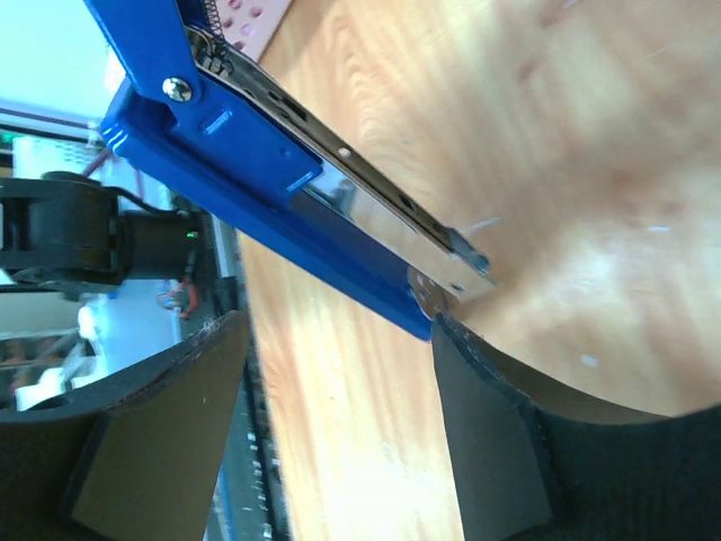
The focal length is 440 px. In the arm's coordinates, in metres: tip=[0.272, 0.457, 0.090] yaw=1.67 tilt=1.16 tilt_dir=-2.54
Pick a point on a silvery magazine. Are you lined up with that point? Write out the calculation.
Silvery magazine: at (383, 207)
Going straight down, the gripper lands at: (464, 318)
Offset right in the picture ≈ 0.028 m, ignoring height (the point only appears left of the landing spot because of the viewpoint)
Offset up in the picture ≈ 0.035 m
Picture right, in the arm's axes = (cos(yaw), sin(yaw)) = (cos(1.67), sin(1.67)) = (-0.099, 0.995)
Picture up, in the arm's axes = (-sin(yaw), cos(yaw)) = (-0.995, -0.099)
Move = offset right × picture right + offset up × picture up = 0.028 × (-0.099, 0.995) + 0.035 × (-0.995, -0.099) = (-0.038, 0.024) m
Target = tip + move = (0.272, 0.457) + (-0.038, 0.024) = (0.234, 0.481) m
Length of the move = √((-0.038)² + 0.024²) = 0.045 m
Lined up (within 0.02 m)? 0.045 ≥ 0.02, so no
